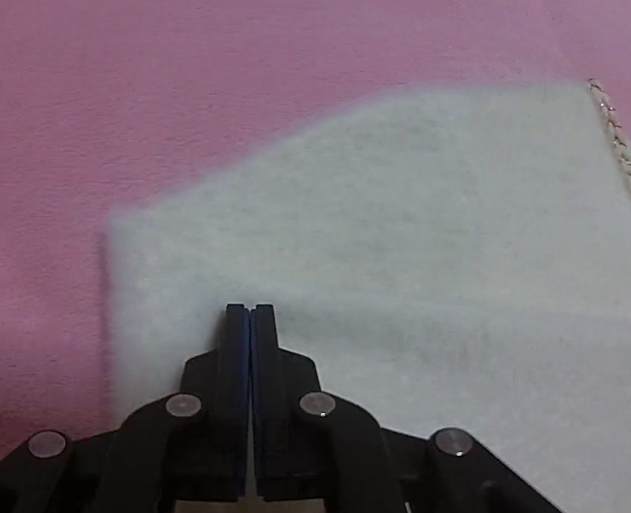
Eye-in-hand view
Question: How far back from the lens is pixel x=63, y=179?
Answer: 4.4 inches

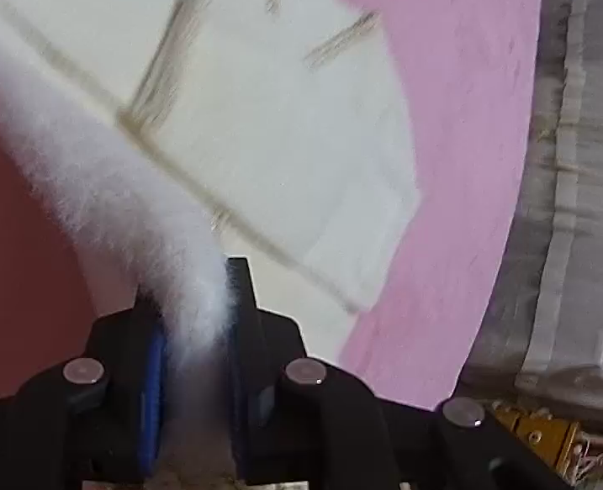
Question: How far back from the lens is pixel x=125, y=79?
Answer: 15.0 inches

